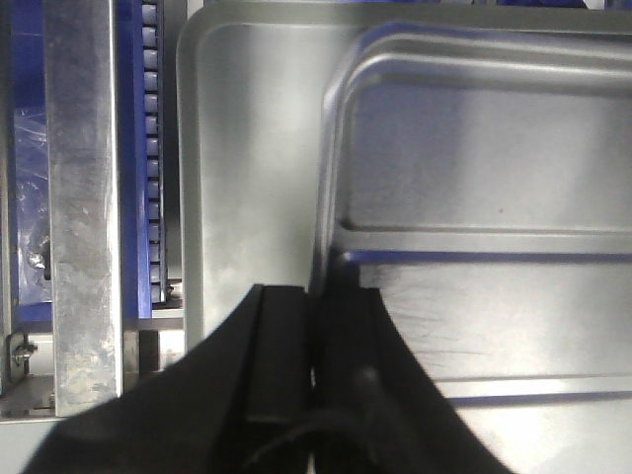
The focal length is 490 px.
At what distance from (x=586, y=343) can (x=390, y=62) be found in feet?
0.340

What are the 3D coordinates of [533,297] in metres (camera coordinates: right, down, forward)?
(0.066, 0.024, 0.143)

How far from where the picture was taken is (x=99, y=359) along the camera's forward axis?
9.40 inches

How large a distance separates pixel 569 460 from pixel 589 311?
53 mm

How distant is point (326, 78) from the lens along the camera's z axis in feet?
0.882

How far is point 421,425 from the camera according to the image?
2.65 inches

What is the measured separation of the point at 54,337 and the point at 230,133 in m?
0.133

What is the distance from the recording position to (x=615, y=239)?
14.1 centimetres

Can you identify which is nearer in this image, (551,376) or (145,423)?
(145,423)

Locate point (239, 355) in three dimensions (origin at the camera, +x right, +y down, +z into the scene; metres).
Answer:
(-0.011, 0.024, 0.082)

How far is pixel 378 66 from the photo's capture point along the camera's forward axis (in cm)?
11.6

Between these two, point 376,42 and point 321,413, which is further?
point 376,42

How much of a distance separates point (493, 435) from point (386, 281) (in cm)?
6.3

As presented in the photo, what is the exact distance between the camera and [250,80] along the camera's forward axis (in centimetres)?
26.5

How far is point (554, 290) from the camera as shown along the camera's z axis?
14.3cm

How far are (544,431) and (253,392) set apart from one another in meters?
0.120

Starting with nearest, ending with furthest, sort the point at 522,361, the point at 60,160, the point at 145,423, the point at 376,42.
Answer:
the point at 145,423, the point at 376,42, the point at 522,361, the point at 60,160

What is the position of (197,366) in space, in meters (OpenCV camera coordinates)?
(-0.017, 0.024, 0.077)

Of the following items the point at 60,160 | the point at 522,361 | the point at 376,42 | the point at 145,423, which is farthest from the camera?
the point at 60,160

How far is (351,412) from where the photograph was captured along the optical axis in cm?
7.3

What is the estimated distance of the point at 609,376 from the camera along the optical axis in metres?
0.154

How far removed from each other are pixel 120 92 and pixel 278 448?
214 mm

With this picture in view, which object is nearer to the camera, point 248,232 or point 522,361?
point 522,361
